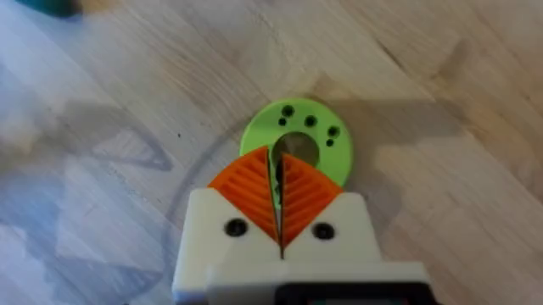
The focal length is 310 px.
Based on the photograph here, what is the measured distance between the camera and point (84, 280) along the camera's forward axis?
28.8cm

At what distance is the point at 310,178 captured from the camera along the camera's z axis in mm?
177

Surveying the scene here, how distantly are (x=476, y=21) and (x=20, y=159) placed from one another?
402mm

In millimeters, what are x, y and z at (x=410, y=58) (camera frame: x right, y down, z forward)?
(108, -72, 248)

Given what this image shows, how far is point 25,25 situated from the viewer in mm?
265

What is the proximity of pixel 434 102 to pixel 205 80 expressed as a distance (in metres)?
0.188

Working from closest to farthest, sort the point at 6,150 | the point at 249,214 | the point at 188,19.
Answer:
the point at 249,214 → the point at 188,19 → the point at 6,150

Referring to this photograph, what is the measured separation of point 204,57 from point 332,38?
10.5 centimetres

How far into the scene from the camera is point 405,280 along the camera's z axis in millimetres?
113

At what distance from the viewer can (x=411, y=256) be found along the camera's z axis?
0.266 metres

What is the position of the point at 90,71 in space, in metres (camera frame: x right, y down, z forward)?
(-0.159, -0.066, 0.266)

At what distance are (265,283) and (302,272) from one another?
0.56 inches

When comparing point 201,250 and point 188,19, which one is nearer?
point 201,250

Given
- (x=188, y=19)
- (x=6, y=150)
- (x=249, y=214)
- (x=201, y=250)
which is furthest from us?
(x=6, y=150)

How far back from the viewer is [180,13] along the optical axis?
0.255 meters

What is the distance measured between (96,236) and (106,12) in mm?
198

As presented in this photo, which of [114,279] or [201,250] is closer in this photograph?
[201,250]

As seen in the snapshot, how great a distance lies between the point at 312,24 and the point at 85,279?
305 mm

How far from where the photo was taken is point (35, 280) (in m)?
0.291

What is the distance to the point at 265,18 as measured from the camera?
25.1 centimetres

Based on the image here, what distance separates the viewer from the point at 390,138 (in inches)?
10.07

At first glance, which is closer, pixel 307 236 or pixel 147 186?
pixel 307 236

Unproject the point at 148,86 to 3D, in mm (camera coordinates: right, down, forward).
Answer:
(-108, -52, 264)
